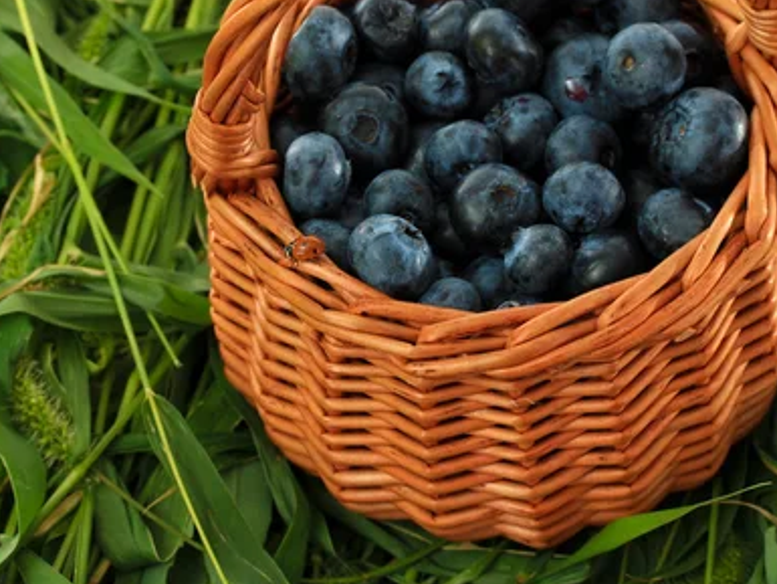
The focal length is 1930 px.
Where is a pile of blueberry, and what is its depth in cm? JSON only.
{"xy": [509, 128], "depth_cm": 36.7}
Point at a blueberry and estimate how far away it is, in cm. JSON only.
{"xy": [701, 140], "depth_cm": 34.4}
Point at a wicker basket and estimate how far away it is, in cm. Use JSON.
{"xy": [527, 366], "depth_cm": 32.0}
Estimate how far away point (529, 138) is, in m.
0.366
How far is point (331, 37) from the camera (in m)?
0.369
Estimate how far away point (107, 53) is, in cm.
44.0
